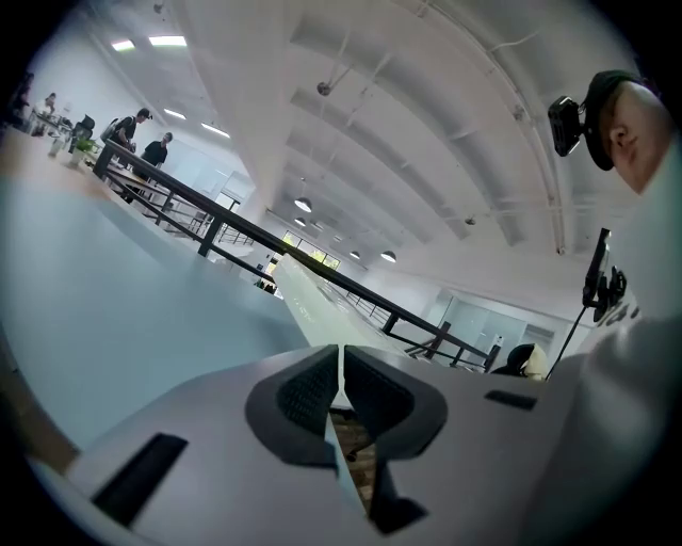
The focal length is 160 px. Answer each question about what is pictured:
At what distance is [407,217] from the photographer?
14.133ft

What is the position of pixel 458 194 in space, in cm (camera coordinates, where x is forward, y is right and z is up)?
(272.7, 241.3, 159.2)

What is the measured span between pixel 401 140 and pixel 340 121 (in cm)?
123.8

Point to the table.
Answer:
[108, 300]

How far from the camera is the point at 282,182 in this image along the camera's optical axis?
5150 mm

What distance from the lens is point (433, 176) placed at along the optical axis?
8.964 feet

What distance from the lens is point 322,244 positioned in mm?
6783

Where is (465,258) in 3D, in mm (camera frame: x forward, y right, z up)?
(3760, 3343, 343)

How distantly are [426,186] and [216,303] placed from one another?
4.06m

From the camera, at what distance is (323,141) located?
10.219 feet

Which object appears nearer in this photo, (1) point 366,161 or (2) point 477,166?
(2) point 477,166

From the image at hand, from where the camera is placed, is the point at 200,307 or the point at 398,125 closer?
the point at 200,307

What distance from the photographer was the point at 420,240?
4.92 m

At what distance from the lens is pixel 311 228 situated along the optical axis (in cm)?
636.6

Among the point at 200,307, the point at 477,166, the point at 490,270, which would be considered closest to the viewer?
the point at 200,307

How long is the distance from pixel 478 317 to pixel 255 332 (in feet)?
18.67

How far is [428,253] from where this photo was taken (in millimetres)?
4761

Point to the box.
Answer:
(304,304)

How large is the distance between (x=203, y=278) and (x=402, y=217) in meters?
4.82
